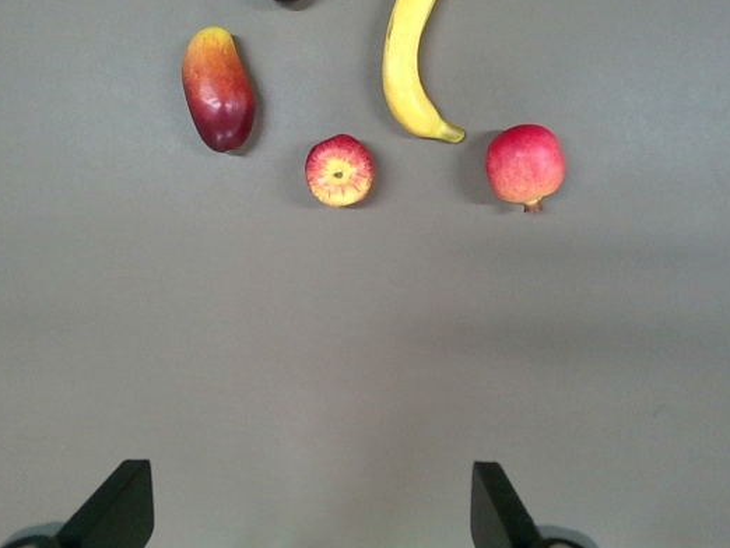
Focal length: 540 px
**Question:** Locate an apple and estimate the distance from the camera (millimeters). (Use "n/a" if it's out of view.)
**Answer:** (341, 169), 536mm

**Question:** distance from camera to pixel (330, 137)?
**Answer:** 591mm

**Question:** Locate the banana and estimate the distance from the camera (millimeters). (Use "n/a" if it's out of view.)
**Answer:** (413, 49), 540mm

